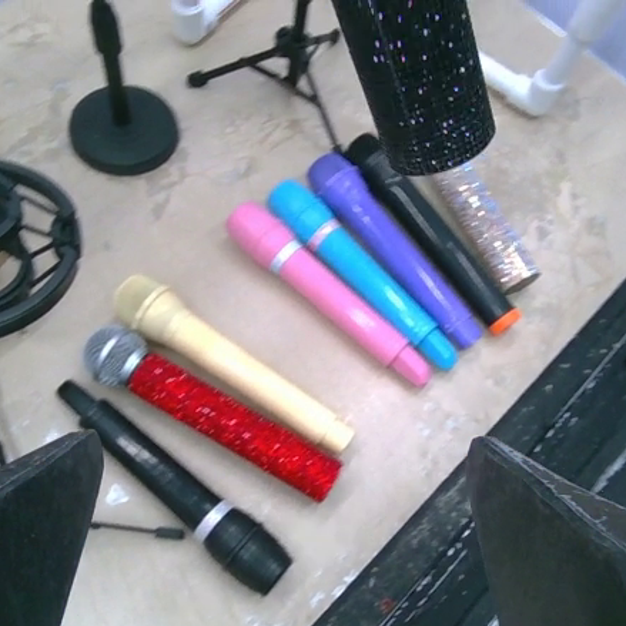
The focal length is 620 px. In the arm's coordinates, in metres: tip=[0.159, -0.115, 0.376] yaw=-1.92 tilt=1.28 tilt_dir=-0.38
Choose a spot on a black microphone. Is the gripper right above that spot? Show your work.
Black microphone: at (244, 548)
Where the gripper would land: (250, 569)
Error right in the picture ≈ -0.005 m
Error up in the picture ≈ 0.014 m
Picture right, in the arm's axes = (cos(yaw), sin(yaw)) = (cos(-1.92), sin(-1.92)) = (-0.342, -0.940)
Picture up, in the arm's axes = (-sin(yaw), cos(yaw)) = (0.940, -0.342)
Move = error right · picture right + error up · picture up = -0.005 · (-0.342, -0.940) + 0.014 · (0.940, -0.342) = (0.015, 0.000) m
New position = tip + move = (0.159, -0.115) + (0.015, 0.000) = (0.174, -0.115) m
Distance to move = √(0.015² + 0.000²) = 0.015 m
Lined up (within 0.02 m)? 0.015 < 0.02, so yes
